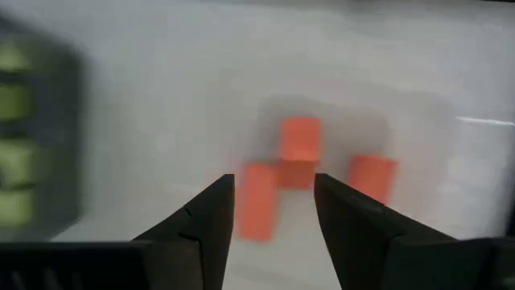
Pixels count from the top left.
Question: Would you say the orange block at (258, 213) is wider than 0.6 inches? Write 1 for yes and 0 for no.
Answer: 1

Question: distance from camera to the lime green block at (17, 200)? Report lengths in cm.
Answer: Estimated at 23.5 centimetres.

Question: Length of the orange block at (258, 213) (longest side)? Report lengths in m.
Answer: I'd guess 0.063 metres.

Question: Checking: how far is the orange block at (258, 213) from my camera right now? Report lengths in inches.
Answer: I'd say 8.3 inches.

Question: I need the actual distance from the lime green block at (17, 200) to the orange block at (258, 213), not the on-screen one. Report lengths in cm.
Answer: My estimate is 22.0 centimetres.

